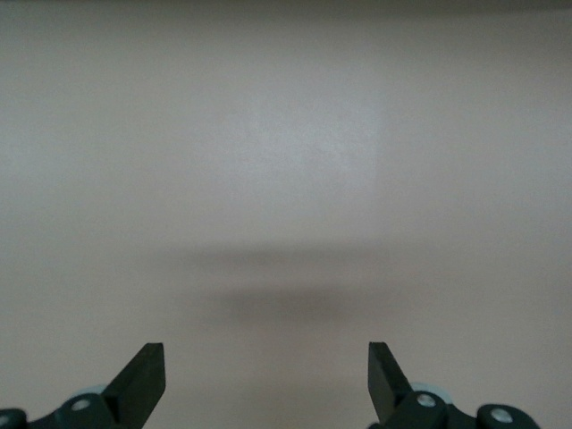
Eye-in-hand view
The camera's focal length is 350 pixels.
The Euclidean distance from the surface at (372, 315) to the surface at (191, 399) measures 31.9 centimeters.
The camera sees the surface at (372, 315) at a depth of 53.9 centimeters.
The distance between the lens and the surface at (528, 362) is 54.1 centimeters.
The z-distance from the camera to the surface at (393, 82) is 51.3 centimeters.
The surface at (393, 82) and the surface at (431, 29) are 9.4 centimeters apart.
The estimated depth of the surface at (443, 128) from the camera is 51.7 centimeters.
